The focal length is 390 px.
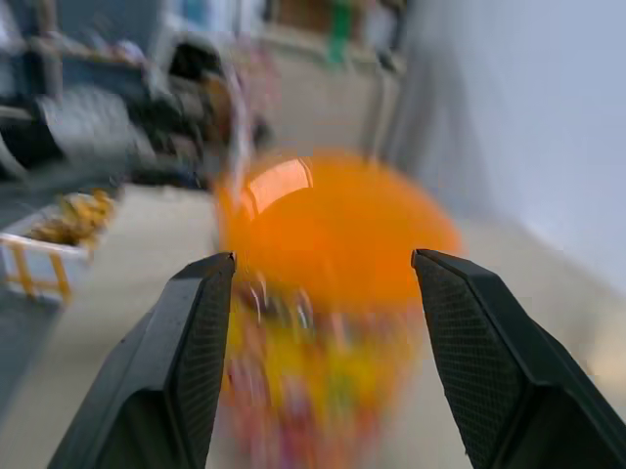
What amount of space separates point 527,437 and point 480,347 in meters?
0.015

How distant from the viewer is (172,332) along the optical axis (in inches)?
2.54

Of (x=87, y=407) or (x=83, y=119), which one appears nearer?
(x=87, y=407)

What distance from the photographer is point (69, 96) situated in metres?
0.284

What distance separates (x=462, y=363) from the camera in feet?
0.245

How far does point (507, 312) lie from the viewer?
6.8 cm

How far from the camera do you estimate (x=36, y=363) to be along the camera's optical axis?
0.305 metres

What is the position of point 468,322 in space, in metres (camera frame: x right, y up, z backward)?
(0.030, -0.017, -0.072)

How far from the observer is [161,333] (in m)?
0.065

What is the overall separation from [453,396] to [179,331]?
0.057 meters

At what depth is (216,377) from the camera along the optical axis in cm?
7.9

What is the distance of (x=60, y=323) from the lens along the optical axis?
1.129ft

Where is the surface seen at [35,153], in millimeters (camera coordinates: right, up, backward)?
(-193, 57, -270)

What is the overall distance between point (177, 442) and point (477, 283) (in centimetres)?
6.0

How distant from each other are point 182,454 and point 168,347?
18 mm

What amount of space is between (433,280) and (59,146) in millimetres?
285

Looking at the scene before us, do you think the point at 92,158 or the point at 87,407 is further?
the point at 92,158

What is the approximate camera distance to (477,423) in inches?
2.74

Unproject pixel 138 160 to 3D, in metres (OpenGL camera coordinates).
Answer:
(-0.126, 0.055, -0.286)

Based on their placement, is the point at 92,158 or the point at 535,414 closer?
the point at 535,414
